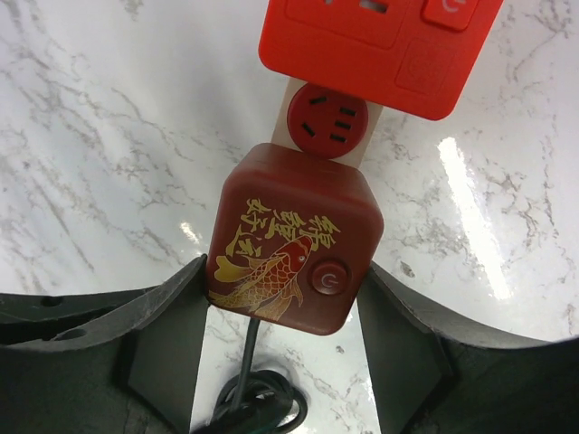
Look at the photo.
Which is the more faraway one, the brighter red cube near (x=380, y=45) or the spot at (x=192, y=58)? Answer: the spot at (x=192, y=58)
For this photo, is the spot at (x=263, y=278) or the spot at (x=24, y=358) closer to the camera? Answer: the spot at (x=24, y=358)
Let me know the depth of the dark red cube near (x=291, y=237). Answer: 12.0cm
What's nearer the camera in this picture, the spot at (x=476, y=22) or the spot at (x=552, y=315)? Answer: the spot at (x=476, y=22)
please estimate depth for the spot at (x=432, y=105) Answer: 10.6cm
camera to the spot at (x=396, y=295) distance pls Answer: 10.1cm
